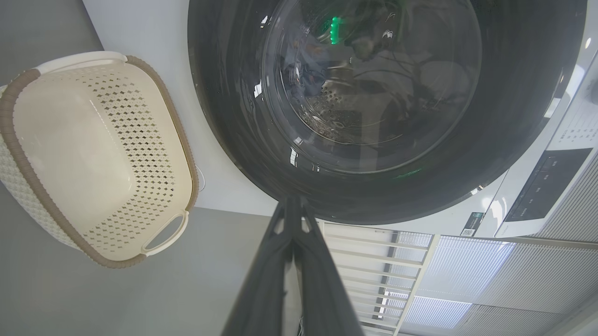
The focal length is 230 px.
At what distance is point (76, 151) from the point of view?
0.358 metres

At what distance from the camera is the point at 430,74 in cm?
29.8

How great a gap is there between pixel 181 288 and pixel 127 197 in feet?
0.905

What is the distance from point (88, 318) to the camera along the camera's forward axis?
1.151 feet

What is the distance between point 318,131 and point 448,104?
0.625 feet

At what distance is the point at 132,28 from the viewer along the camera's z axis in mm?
331

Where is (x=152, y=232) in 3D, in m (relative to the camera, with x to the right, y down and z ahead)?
(-0.257, 0.122, 0.389)

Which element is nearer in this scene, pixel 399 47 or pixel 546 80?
pixel 546 80

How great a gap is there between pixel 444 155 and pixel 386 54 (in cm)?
16.7

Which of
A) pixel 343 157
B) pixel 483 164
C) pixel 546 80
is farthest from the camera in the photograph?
pixel 343 157

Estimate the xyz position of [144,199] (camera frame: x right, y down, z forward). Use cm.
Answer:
(-31.7, 7.5, 45.4)

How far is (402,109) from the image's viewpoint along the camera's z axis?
33.2cm

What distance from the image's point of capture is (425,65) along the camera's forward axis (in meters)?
0.296

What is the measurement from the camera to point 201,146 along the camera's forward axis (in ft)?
1.432

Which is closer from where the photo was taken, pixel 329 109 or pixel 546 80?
pixel 546 80

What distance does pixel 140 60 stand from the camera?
0.324 m

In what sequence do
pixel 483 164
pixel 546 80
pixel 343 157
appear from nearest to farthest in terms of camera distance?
1. pixel 546 80
2. pixel 483 164
3. pixel 343 157

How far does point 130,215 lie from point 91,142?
14.9cm

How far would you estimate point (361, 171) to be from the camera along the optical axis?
37.4 centimetres

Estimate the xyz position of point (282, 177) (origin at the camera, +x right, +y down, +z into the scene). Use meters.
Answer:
(-0.028, 0.025, 0.384)

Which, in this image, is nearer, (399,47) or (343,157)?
(399,47)

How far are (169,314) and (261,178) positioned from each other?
1.439ft

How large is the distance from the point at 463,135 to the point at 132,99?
0.513 m
